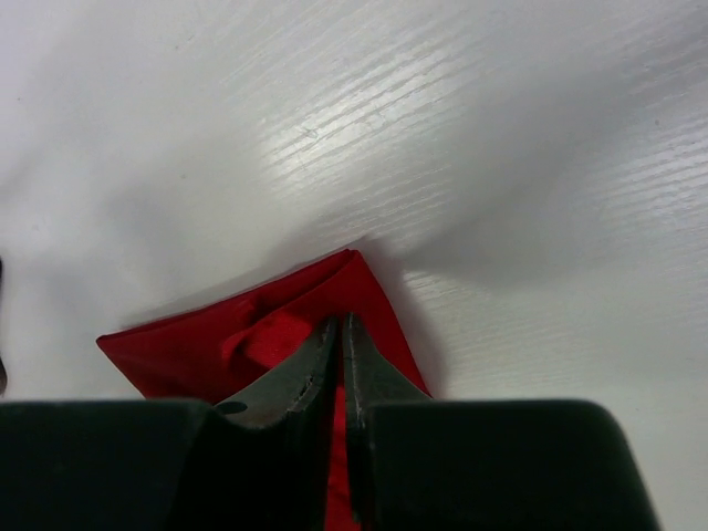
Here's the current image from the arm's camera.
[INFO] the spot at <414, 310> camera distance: 16.9 cm
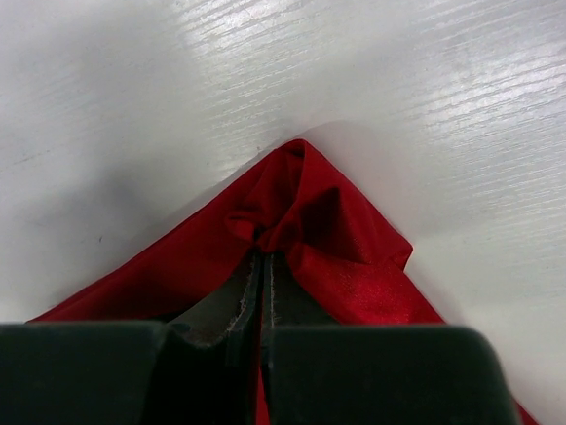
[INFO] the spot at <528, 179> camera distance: 12.6 cm
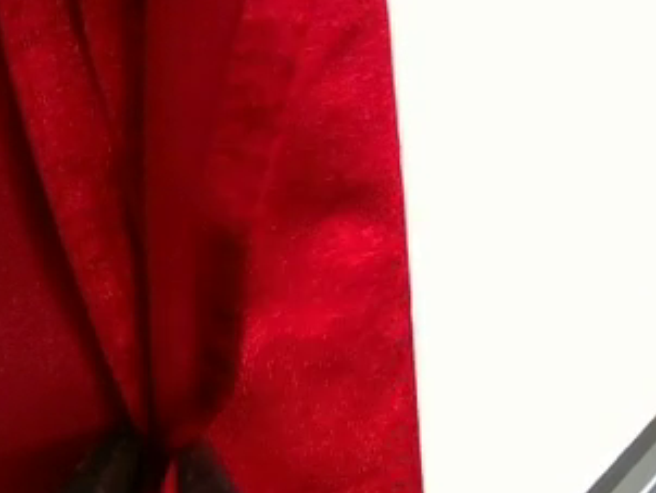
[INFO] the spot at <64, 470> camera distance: 13.4 cm
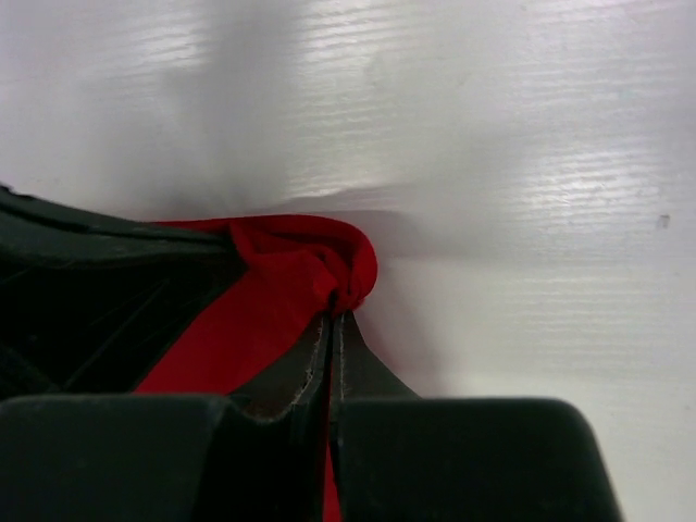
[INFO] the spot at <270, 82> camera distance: 15.2 cm
